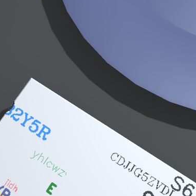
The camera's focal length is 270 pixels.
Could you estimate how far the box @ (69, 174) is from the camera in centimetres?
13.8 centimeters
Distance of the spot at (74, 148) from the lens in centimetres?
14.1 centimeters
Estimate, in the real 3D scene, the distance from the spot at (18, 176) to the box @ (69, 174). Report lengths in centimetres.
2.6 centimeters
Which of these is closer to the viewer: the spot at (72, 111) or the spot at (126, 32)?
the spot at (72, 111)
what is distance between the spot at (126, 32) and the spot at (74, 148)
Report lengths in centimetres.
8.6 centimeters
